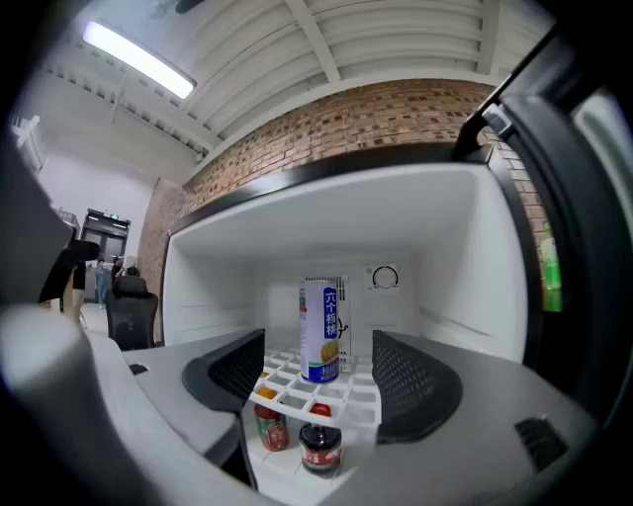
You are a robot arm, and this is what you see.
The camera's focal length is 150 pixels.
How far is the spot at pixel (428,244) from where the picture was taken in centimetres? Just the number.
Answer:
17.2
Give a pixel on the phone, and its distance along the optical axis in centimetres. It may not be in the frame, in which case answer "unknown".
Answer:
unknown
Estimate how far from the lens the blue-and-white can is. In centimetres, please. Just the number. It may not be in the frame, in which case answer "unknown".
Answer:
16.4
